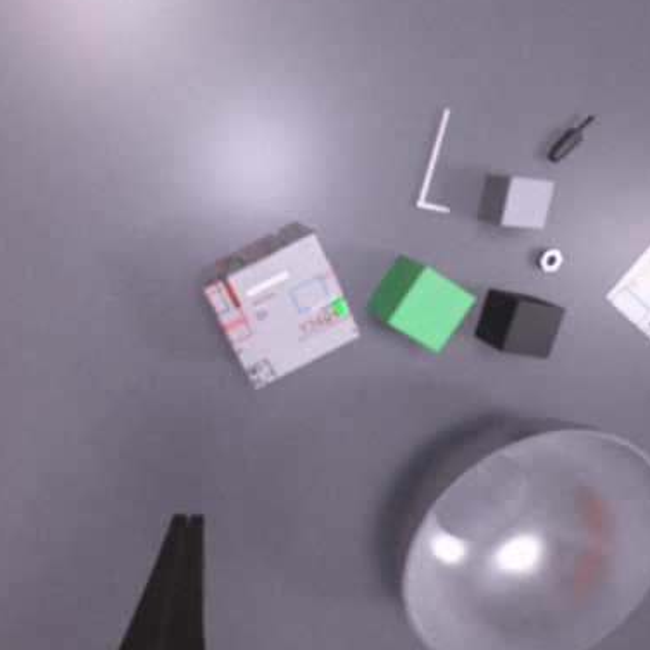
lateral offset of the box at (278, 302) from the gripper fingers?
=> Right by 2.8 cm
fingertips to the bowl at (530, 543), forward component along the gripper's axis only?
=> ~26.8 cm
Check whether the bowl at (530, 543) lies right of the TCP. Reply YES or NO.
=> YES
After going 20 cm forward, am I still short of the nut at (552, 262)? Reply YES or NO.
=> YES
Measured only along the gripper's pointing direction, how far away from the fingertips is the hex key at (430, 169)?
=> ~28.1 cm
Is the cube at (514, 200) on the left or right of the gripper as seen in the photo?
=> Right
